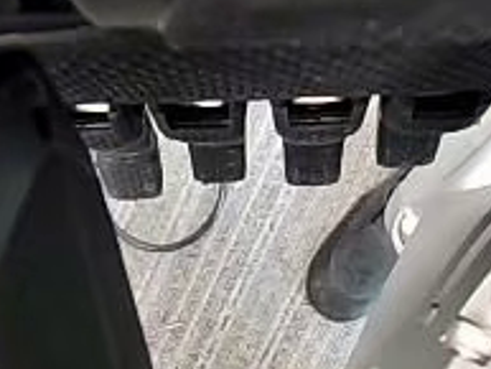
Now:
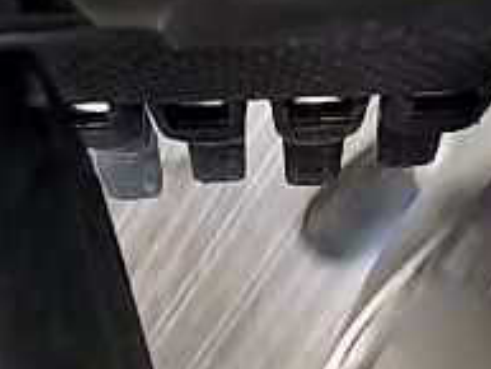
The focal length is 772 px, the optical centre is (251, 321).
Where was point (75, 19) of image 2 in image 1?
on the gripper
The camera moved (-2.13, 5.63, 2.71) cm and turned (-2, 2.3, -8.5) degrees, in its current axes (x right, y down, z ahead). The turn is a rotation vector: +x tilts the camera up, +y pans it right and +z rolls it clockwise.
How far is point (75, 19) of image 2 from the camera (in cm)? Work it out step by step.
Match in image 1: it moves with the camera, so can't triangulate
Depth ≈ 6.1 cm
